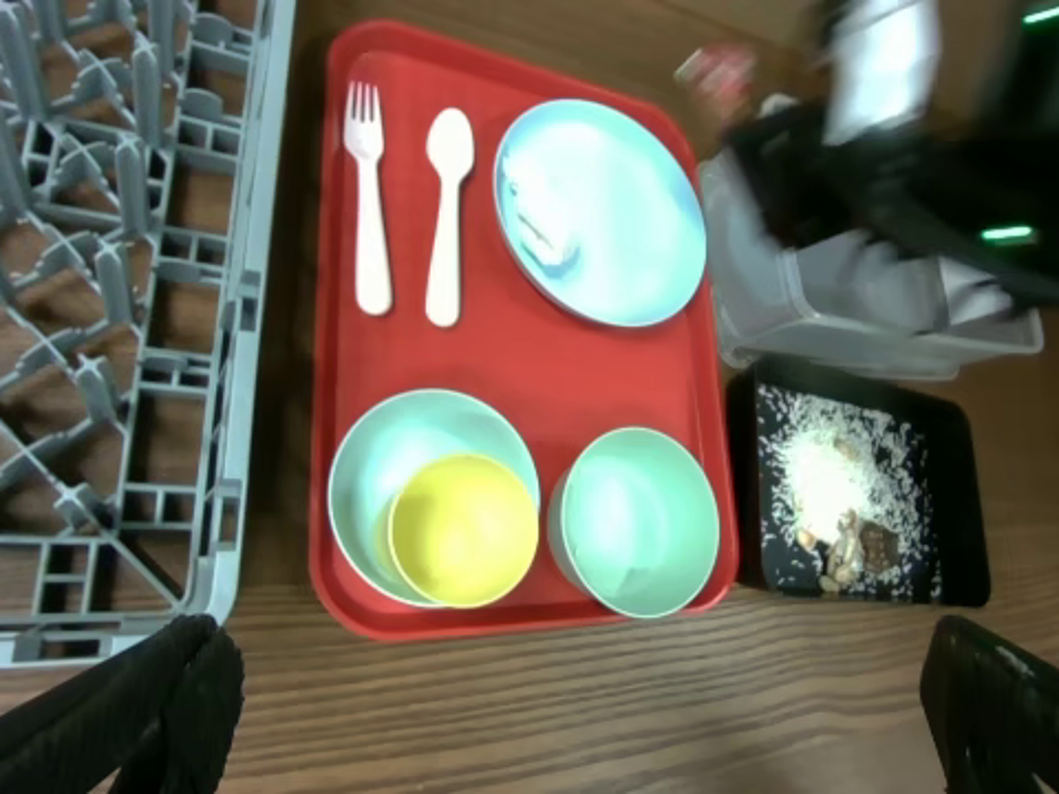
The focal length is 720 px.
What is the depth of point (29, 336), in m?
0.352
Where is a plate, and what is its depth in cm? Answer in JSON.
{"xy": [592, 188], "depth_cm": 55.4}
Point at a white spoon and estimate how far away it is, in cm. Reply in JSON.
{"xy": [451, 135], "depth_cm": 49.4}
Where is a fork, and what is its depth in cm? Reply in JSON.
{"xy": [362, 106], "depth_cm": 46.9}
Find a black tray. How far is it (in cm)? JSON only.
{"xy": [945, 581], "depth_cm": 63.2}
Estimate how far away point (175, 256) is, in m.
0.392
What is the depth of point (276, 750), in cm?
36.3
